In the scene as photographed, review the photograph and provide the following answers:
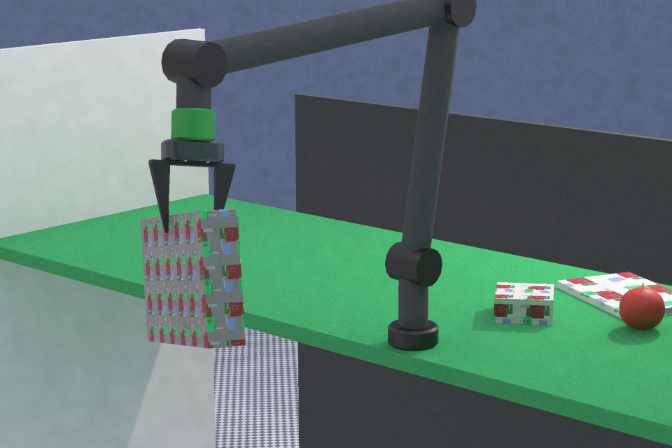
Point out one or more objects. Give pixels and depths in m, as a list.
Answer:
- box [194,279]: 2.019 m

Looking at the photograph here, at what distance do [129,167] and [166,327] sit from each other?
146.0cm

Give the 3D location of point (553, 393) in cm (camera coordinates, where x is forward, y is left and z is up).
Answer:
(227.6, -34.0, -26.6)

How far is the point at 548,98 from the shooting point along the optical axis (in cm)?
600.0

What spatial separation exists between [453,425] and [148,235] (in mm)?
1773

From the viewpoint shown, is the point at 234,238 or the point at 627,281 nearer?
the point at 234,238

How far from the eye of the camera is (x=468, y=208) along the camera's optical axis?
3.644 metres

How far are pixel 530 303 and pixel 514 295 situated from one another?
0.119ft

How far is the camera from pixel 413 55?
586.2 cm

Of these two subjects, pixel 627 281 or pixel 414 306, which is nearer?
pixel 414 306

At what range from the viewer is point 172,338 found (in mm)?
2124

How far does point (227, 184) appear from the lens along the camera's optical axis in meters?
2.144

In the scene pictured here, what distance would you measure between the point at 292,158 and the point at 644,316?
11.213 feet

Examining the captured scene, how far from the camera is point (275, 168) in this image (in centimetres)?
587.0

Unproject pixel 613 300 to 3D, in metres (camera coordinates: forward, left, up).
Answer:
(2.732, -0.522, -0.144)

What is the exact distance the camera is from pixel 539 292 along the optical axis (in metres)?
2.666

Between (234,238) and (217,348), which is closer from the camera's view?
(234,238)

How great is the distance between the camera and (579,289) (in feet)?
9.212
